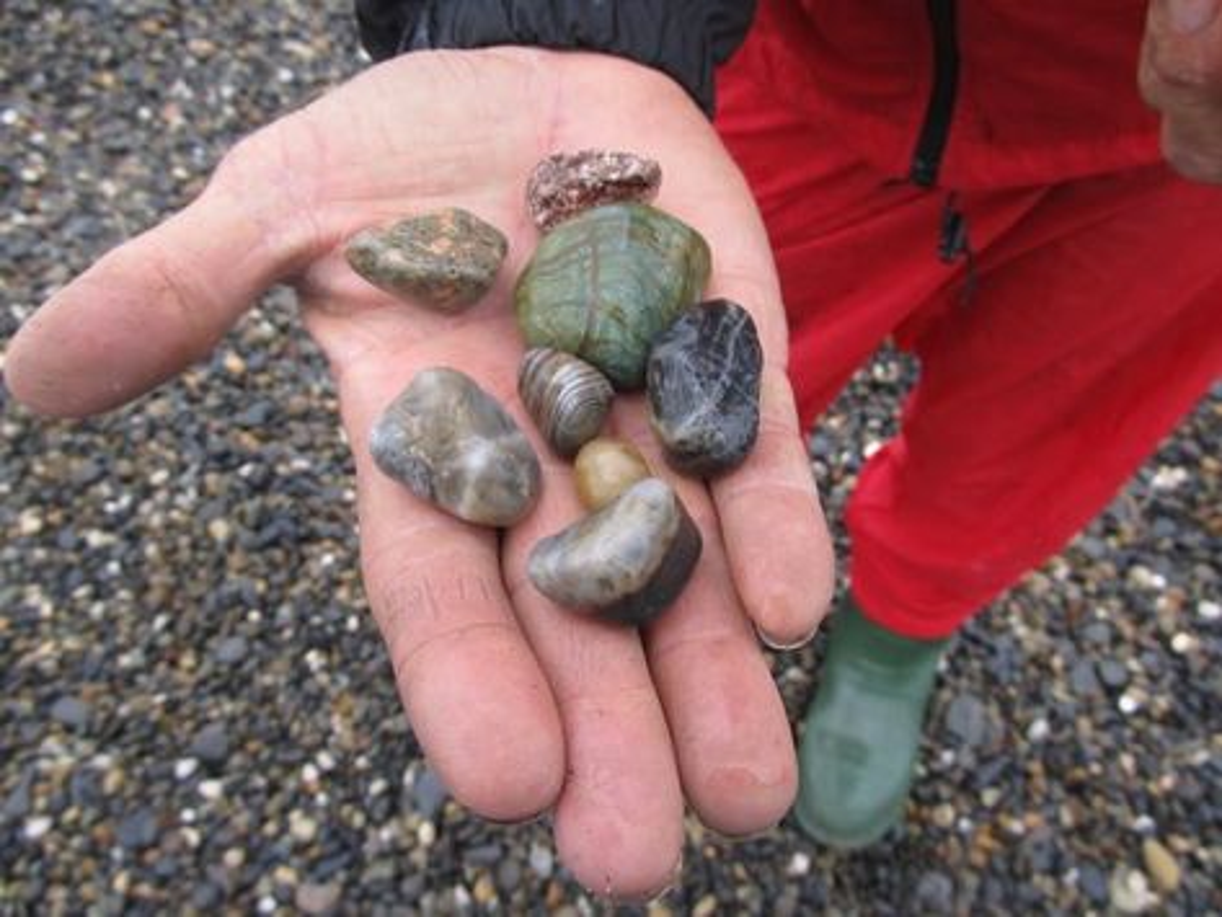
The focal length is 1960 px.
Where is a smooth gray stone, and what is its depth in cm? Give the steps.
Pixel: (706, 388)
Opposite edges: (701, 476), (714, 300)
Span in the image = √((714 − 701)² + (476 − 300)²) = 176 px
True span ≈ 3.2 cm
Depth = focal length × true span / span in the image = 1960 × 3.2 / 176 = 35.6 cm
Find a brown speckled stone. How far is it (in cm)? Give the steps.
Pixel: (432, 259)
Opposite edges: (347, 257), (502, 259)
Span in the image = √((502 − 347)² + (259 − 257)²) = 155 px
True span ≈ 2.9 cm
Depth = focal length × true span / span in the image = 1960 × 2.9 / 155 = 36.7 cm
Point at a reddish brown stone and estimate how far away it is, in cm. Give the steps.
Pixel: (587, 184)
Opposite edges: (528, 195), (660, 169)
Span in the image = √((660 − 528)² + (195 − 169)²) = 135 px
True span ≈ 2.6 cm
Depth = focal length × true span / span in the image = 1960 × 2.6 / 135 = 37.7 cm
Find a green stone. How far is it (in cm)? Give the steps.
Pixel: (611, 285)
Opposite edges: (528, 337), (698, 233)
Span in the image = √((698 − 528)² + (337 − 233)²) = 199 px
True span ≈ 3.8 cm
Depth = focal length × true span / span in the image = 1960 × 3.8 / 199 = 37.4 cm
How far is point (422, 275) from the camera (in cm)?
36.1
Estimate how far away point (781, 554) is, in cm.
33.7
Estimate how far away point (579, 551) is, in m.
0.335
